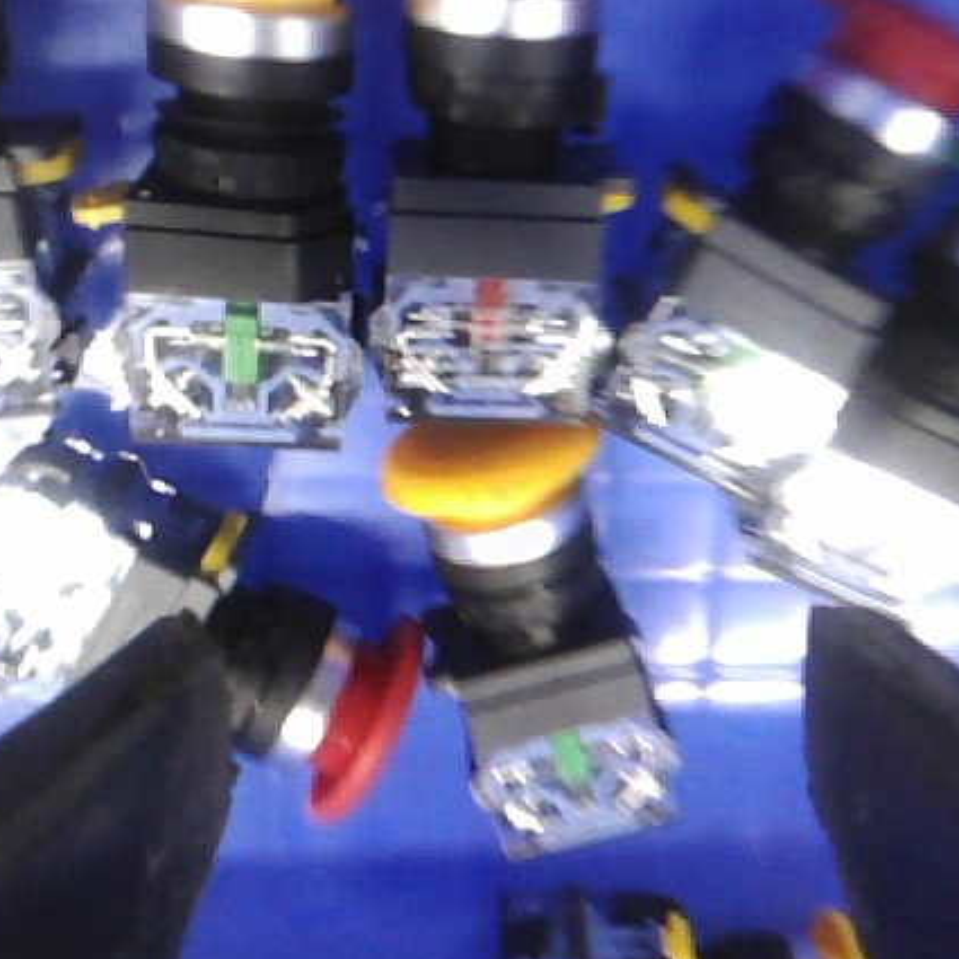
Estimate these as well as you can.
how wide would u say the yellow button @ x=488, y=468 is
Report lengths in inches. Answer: 0.7 in.
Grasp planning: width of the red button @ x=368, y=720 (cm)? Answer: 1.2 cm.
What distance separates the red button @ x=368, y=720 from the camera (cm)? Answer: 18.4 cm.
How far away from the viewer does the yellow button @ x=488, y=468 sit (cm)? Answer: 16.8 cm.
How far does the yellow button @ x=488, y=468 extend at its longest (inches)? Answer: 1.2 in.
